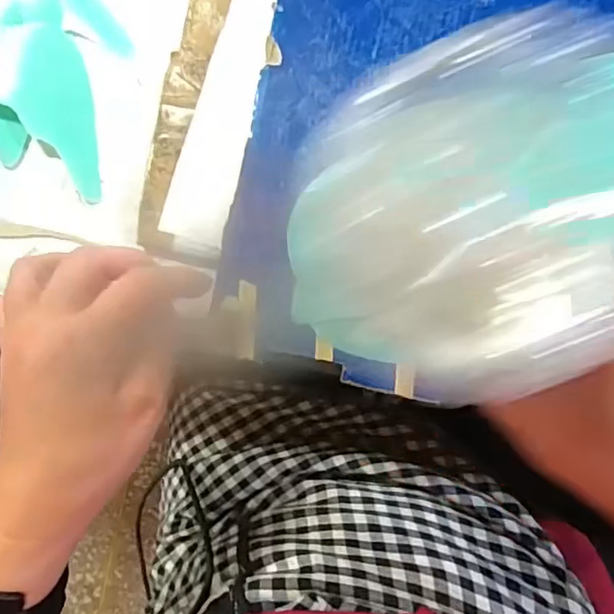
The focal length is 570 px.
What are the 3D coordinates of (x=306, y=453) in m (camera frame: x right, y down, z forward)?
(-0.002, 0.113, 0.441)

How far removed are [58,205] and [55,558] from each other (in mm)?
207

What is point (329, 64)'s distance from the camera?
332 millimetres

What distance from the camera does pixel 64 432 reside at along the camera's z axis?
233 millimetres

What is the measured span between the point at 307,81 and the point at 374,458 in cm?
26.7

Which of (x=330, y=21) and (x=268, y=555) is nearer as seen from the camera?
(x=330, y=21)

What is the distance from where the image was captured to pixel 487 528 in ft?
1.297

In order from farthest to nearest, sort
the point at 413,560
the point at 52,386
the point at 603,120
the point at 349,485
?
the point at 349,485 → the point at 413,560 → the point at 603,120 → the point at 52,386

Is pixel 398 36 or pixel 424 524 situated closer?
pixel 398 36

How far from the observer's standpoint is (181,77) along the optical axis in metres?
0.335

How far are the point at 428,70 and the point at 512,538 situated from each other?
11.75 inches

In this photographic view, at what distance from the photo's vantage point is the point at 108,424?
0.787 ft

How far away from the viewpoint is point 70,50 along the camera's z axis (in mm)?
347

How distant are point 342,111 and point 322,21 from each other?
0.054 meters

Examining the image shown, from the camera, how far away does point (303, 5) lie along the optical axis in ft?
1.092

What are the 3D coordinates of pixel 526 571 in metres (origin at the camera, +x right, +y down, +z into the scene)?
(0.136, 0.166, 0.372)

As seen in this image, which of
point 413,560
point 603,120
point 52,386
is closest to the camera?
point 52,386

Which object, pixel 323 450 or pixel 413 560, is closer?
pixel 413 560

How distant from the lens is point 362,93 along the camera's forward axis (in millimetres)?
331

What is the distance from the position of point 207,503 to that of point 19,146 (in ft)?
0.962

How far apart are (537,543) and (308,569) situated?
0.504 ft

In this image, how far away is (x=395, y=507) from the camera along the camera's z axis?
0.399m

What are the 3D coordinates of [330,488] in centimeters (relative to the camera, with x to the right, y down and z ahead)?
(1.6, 13.3, 42.1)
